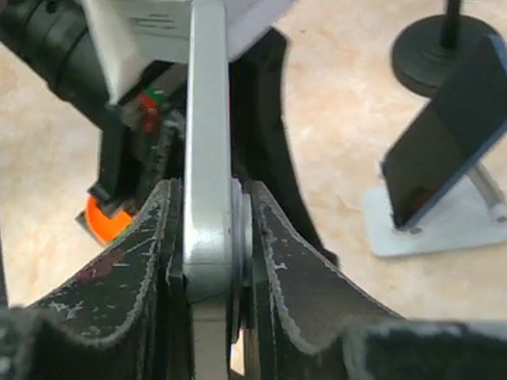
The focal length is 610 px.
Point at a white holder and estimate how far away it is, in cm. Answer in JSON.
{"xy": [464, 223], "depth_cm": 48.7}
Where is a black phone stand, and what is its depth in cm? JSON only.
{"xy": [430, 44], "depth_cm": 61.5}
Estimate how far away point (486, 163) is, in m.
0.527
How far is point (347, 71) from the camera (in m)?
0.639
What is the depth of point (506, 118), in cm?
36.4
